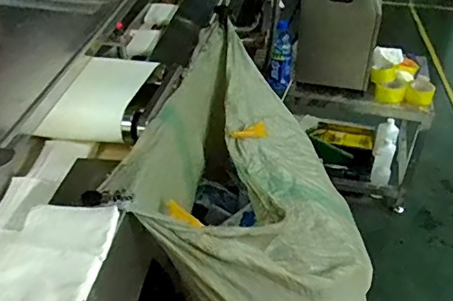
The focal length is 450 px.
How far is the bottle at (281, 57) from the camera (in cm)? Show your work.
Opposite edges: (290, 18), (279, 96)
True size ~ 28.8 cm
Size in the image = sqrt((290 - 279)**2 + (96 - 18)**2) = 79 px
Distance from the camera = focal length * true size / size in the image = 450 * 28.8 / 79 = 164.1 cm
